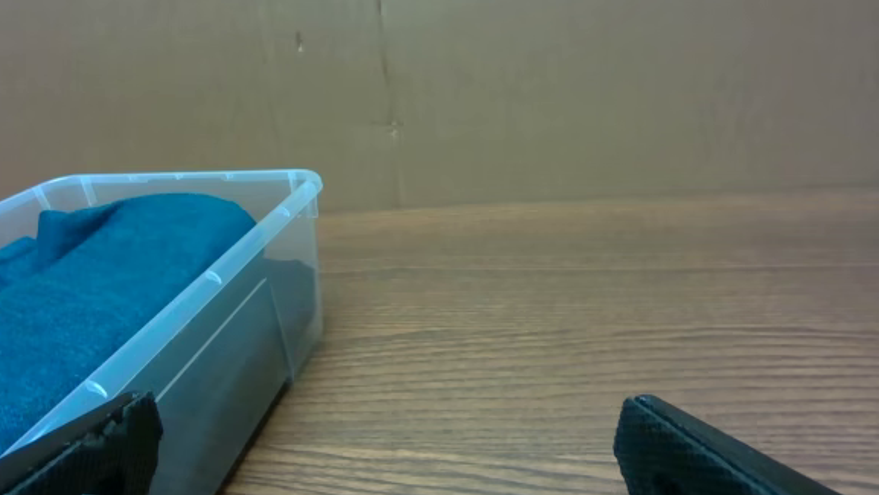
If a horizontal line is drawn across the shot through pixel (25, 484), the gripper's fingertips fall above it.
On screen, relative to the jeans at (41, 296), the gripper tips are lower.
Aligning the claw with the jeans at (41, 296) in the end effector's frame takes 19 cm to the left and 7 cm down.
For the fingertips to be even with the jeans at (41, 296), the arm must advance 15 cm.
